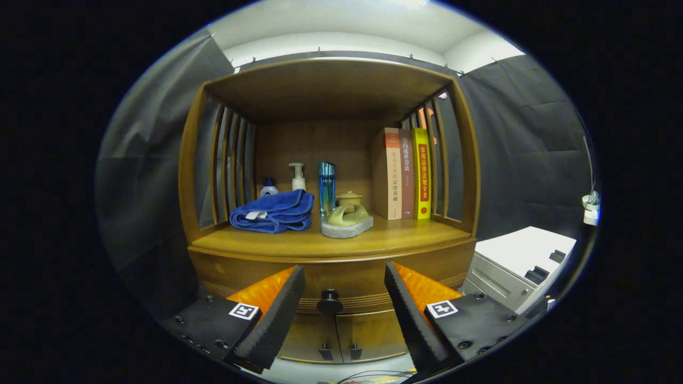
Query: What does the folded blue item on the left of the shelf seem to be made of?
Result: Soft cloth
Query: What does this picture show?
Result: A fisheye view past two gripper fingers shows a wooden cabinet whose open shelf holds a folded blue cloth, bottles, a few other small items and some thick books.
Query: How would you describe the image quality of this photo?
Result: It has strong fisheye distortion with black corners, but the shelf is reasonably clear.
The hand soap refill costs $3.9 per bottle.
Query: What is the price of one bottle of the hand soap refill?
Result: $3.9
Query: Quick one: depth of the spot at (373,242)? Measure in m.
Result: From the viewpoint of this photo, the spot at (373,242) is 0.298 m away.
